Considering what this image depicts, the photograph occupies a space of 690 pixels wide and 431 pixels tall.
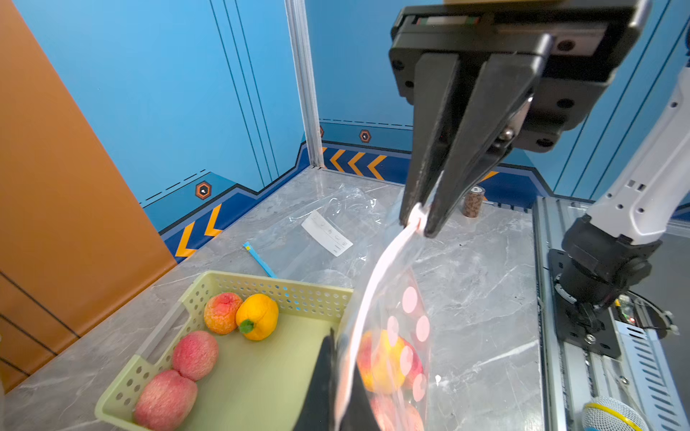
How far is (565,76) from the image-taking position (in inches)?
4.40

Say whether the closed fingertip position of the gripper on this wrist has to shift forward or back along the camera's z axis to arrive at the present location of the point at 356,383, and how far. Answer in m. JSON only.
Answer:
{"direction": "back", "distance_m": 0.025}

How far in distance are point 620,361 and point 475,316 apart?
18.5cm

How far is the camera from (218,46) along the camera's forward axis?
58.8 centimetres

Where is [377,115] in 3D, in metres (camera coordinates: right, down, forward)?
(0.128, -0.292, 0.788)

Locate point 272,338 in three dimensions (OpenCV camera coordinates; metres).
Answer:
(-0.111, 0.204, 0.413)

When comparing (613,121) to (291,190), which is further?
(291,190)

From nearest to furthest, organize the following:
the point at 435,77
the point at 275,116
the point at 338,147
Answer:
the point at 435,77 < the point at 275,116 < the point at 338,147

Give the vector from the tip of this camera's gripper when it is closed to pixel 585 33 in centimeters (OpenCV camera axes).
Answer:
(9.9, -11.7, 0.1)

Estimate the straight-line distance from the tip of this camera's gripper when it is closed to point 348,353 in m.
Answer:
0.019

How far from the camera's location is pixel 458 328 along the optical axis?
15.88 inches

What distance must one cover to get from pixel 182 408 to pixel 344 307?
24.7 centimetres

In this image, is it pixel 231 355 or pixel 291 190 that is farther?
pixel 291 190

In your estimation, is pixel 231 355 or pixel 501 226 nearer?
pixel 231 355

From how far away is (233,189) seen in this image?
71.0cm

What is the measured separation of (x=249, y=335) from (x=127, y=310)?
11.81 inches

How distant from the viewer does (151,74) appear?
48.6cm

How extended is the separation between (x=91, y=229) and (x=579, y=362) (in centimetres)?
84.1

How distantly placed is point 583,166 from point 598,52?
26.85 inches

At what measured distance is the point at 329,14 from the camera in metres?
0.708

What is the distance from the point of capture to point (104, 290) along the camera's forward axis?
494mm

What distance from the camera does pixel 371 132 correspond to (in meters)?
0.829

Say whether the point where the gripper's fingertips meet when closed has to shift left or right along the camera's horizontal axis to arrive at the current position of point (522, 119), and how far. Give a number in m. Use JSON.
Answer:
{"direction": "right", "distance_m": 0.095}

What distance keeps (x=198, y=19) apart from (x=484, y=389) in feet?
2.750

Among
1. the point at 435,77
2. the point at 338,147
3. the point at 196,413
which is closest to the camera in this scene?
the point at 435,77

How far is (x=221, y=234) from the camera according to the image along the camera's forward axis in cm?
66.0

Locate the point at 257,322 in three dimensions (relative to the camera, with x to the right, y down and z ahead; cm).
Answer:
(-12.9, 16.8, 38.9)
